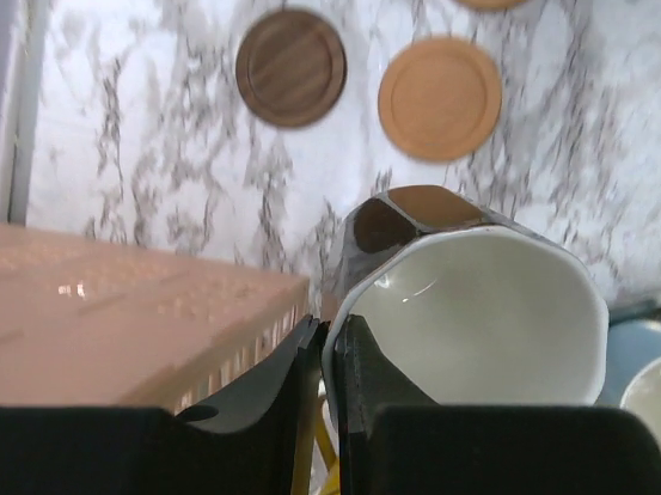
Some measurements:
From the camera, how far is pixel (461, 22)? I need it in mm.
Around 341 mm.
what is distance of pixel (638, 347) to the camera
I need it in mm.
277 mm.
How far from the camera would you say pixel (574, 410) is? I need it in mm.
That's 33 mm.
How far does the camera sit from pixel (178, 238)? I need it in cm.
Roughly 42.3 cm.
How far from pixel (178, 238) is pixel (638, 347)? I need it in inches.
approx 14.3 in
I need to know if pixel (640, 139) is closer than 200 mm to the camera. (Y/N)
N.
